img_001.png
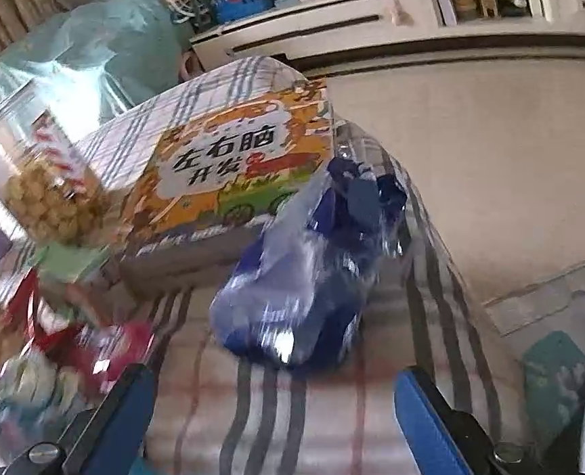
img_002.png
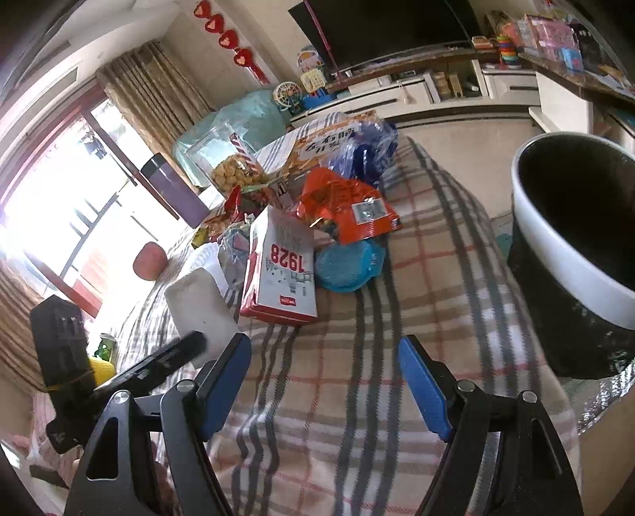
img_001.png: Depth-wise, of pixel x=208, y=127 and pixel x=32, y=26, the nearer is pixel x=208, y=127.
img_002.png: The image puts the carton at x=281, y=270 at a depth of 165 millimetres.
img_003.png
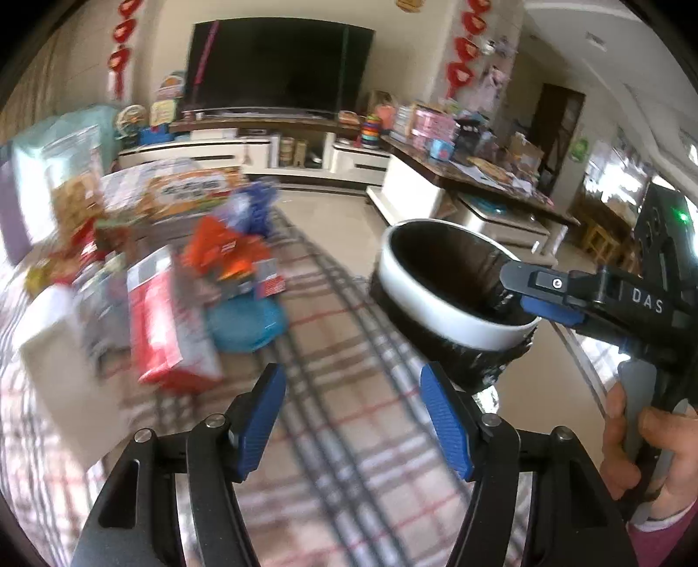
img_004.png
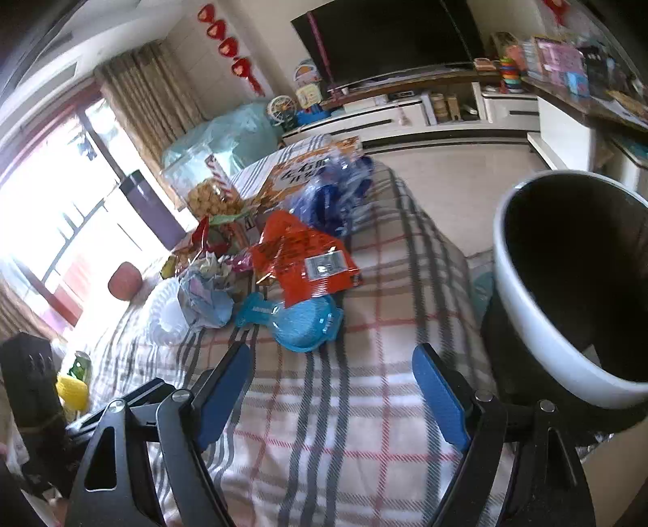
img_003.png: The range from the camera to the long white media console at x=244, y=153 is 1298 millimetres.
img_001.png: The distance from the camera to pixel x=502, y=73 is 1228 millimetres.
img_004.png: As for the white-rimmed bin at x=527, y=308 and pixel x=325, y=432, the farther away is pixel x=325, y=432.
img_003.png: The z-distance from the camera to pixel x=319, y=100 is 1306 millimetres.
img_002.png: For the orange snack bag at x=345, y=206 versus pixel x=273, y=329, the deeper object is pixel x=273, y=329.
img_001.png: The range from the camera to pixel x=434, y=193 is 959 millimetres.
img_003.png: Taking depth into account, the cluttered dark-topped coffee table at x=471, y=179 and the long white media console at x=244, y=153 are 1218 millimetres apart.
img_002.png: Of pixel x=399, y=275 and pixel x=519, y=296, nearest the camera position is pixel x=519, y=296.
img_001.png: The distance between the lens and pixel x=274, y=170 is 254 millimetres.
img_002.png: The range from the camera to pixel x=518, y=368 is 84 millimetres.
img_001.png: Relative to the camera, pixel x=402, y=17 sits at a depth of 1364 millimetres.
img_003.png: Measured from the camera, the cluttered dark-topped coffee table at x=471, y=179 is 870 millimetres away.
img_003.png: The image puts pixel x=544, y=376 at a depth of 727 millimetres.
